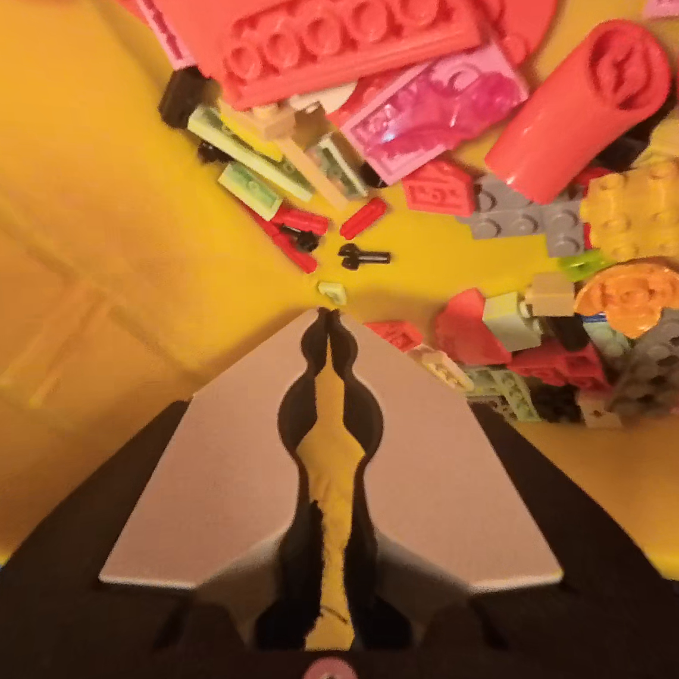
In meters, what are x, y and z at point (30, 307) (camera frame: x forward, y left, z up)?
(0.092, 0.060, 0.006)

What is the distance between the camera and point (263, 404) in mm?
95

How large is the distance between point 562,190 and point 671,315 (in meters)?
0.05

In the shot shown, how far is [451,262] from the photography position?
0.435 ft

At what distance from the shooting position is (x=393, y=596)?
73 millimetres

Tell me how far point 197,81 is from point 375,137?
0.04m

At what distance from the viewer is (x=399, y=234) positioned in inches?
5.09

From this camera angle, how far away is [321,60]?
8.8 centimetres

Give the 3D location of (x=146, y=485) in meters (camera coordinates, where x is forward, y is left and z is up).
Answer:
(0.077, 0.032, -0.024)

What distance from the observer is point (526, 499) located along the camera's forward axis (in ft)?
0.25

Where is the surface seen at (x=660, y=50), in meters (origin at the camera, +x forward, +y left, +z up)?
(0.077, -0.050, 0.044)

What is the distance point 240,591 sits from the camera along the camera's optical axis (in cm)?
6.5

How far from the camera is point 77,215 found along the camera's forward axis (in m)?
0.10

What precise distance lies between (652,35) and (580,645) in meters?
0.09

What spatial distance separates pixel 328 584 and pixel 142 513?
89mm

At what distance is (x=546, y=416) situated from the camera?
16.9 centimetres
